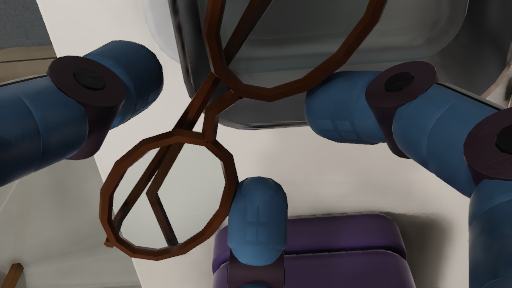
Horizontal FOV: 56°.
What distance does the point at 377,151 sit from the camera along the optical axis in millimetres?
297

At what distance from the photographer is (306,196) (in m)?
0.319

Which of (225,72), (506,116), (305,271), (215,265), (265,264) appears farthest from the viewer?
(215,265)

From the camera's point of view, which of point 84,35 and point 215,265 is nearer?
point 84,35

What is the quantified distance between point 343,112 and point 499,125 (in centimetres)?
3.9

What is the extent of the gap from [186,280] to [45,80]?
0.996ft

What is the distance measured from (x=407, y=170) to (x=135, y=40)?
7.21 inches

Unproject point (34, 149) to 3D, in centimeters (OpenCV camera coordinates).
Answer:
(-3.9, 0.1, 8.4)

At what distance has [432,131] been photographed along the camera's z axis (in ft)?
0.298

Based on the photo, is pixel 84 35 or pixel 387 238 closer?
pixel 84 35

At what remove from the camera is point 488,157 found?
3.03 inches

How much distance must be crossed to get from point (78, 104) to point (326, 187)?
0.781ft

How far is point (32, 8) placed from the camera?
3.647ft

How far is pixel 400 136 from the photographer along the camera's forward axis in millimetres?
100

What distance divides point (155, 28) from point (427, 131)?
5.25 inches

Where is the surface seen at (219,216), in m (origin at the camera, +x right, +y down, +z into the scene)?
(-0.011, 0.022, 0.144)

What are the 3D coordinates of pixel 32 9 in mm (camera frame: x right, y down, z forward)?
(-518, -312, 1113)

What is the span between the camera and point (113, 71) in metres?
0.107

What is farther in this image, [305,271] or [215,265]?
[215,265]

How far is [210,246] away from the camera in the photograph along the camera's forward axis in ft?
1.143

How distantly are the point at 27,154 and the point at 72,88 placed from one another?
0.057 feet

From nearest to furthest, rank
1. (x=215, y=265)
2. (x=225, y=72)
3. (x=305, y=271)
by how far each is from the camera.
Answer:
(x=225, y=72)
(x=305, y=271)
(x=215, y=265)

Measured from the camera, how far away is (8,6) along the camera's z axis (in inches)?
43.62
